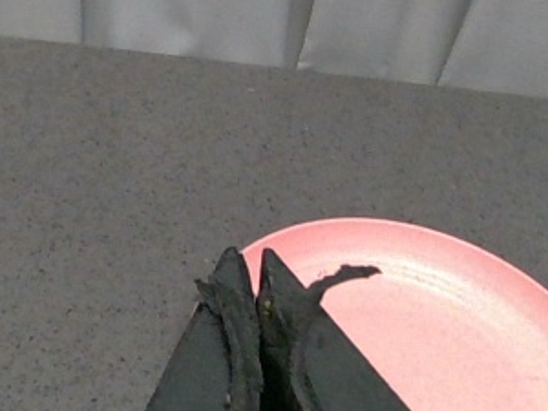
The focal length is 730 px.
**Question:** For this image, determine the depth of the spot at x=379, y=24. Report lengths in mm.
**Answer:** Roughly 640 millimeters.

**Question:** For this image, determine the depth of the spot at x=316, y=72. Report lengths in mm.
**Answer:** Roughly 672 millimeters.

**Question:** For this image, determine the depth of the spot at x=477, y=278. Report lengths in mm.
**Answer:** Roughly 468 millimeters.

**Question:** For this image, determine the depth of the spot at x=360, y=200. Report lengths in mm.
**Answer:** Roughly 543 millimeters.

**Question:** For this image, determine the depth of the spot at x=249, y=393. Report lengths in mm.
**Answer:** Roughly 77 millimeters.

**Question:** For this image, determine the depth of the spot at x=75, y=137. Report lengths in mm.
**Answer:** Roughly 550 millimeters.

